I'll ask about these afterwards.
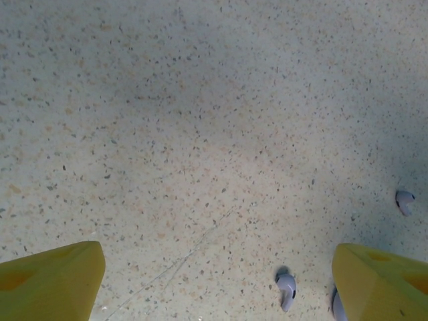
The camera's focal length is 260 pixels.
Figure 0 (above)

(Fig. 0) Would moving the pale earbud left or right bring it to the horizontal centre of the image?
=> Left.
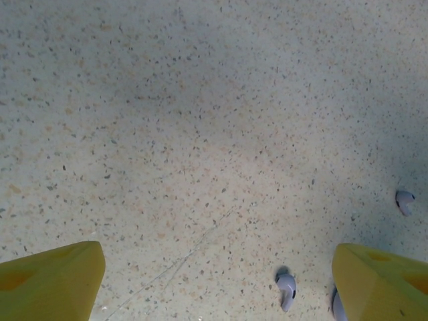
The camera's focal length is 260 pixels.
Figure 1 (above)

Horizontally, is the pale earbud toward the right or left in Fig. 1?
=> Right.
